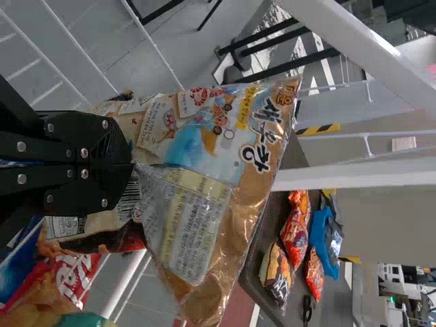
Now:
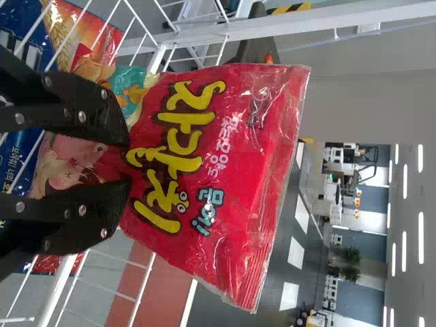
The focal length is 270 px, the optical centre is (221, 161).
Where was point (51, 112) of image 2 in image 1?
on the gripper
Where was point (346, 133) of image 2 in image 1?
[401, 254]
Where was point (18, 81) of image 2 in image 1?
on the gripper
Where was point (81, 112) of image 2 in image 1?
moved
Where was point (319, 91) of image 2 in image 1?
[361, 207]
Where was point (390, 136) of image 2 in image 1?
out of view
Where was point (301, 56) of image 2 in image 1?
hidden
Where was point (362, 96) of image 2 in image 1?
[411, 212]
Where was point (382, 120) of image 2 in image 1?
out of view
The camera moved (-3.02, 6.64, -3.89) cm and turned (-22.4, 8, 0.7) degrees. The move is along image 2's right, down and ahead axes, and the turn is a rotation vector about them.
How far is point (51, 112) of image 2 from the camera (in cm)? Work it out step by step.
Match in image 1: it moves with the camera, so can't triangulate
Depth by eye ≈ 11.1 cm
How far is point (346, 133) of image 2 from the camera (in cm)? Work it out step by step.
Match in image 1: (401, 254)
Lens distortion: small
With the camera's turn undone = (401, 254) rotated by (22.4, -8, -0.7) degrees = (344, 140)
Parallax in y = 140 - 133 = 7 px, too small to triangulate
Depth by eye ≈ 201.8 cm
